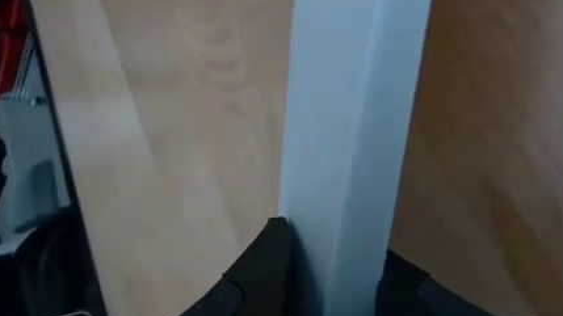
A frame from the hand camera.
Query: In this picture, how far from the camera is pixel 537,269? Answer in a sentence.
Result: The range from the camera to pixel 537,269 is 8.8 cm.
Query: What's the distance between pixel 537,269 and pixel 127,283? Answer in a sentence.
Result: Pixel 537,269 and pixel 127,283 are 21.9 cm apart.
Query: Which is closer: pixel 272,294, pixel 500,138? Answer in a sentence.
Result: Of the two, pixel 272,294 and pixel 500,138, the one nearest the camera is pixel 272,294.
Query: Under 60 cm from the camera, pixel 127,283? (Y/N)
Result: Y
